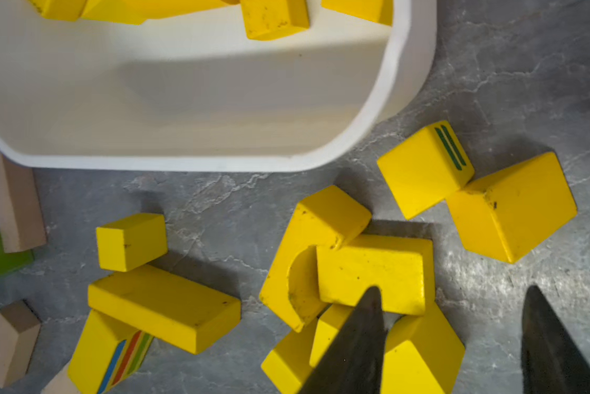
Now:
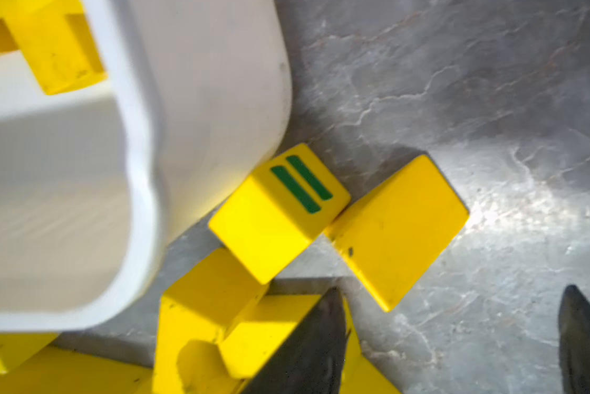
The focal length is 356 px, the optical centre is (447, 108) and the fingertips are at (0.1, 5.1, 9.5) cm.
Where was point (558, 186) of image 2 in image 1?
out of view
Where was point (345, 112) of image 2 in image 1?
[466, 81]
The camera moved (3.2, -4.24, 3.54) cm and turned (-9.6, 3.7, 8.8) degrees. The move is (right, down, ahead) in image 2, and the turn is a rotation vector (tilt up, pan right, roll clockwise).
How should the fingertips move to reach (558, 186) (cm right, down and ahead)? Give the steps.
Match in image 1: out of view, so can't triangulate
Depth ≈ 12.3 cm
Right of the camera ≈ 3.8 cm
Down from the camera ≈ 2.5 cm
Offset = (right, down, depth) - fingertips = (3.8, 2.5, 12.3) - (0.1, 5.1, 9.5) = (3.7, -2.6, 2.8) cm
Would closing now pinch that exact spot? no
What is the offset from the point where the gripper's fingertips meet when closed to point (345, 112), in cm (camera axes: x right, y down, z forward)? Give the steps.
Match in image 1: (466, 81)
Lens distortion: small
With the camera's turn undone = (466, 81) rotated by (9.6, -3.7, -8.8) degrees = (434, 19)
Shift in y = 19 - 112 = -93 px
Pixels from centre = 19 - 108 = -89 px
Depth = (focal length · move down - pixels from centre · move ahead) / shift = (356 · (-4.24) - (-89) · 3.54) / (-93) = (-1509.44 - (-315.06)) / (-93) = -1194.38 / (-93) = 12.8 cm
Right of the camera = (x - centre x) · depth / focal length = (345 - 447) · 12.8 / 356 = -3.7 cm
Down from the camera = (y - centre y) · depth / focal length = (112 - 108) · 12.8 / 356 = 0.1 cm
Offset = (right, down, depth) - fingertips = (-3.7, 0.1, 12.8) - (0.1, 5.1, 9.5) = (-3.8, -5.0, 3.3) cm
Would closing now pinch that exact spot? no
